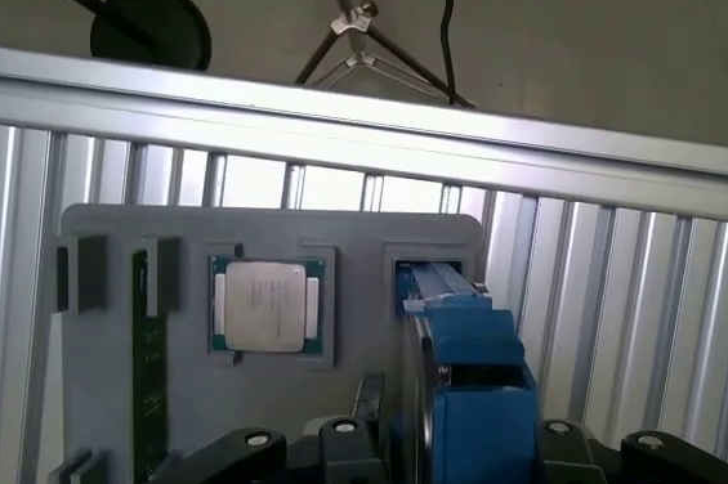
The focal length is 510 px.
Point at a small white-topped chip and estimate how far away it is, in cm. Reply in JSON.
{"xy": [263, 291], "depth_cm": 23.9}
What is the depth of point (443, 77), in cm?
109.8
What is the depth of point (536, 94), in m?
1.11
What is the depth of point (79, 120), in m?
0.26
